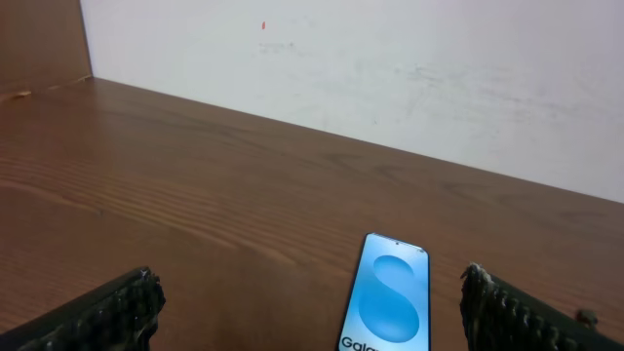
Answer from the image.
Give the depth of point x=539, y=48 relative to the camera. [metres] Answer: roughly 0.489 metres
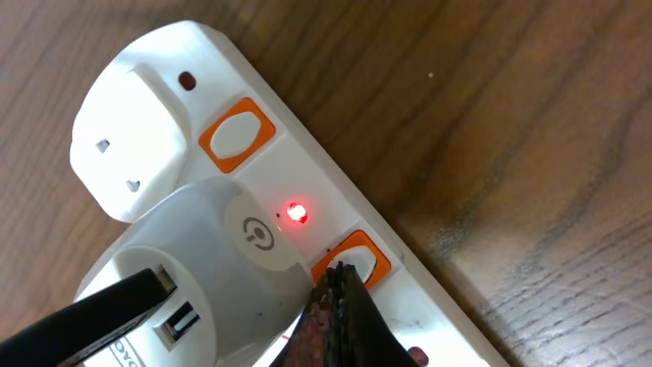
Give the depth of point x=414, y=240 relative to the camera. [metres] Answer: roughly 0.115 metres
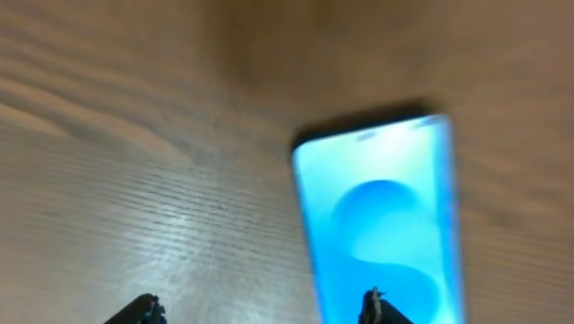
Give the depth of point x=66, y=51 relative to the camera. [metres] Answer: roughly 0.180 metres
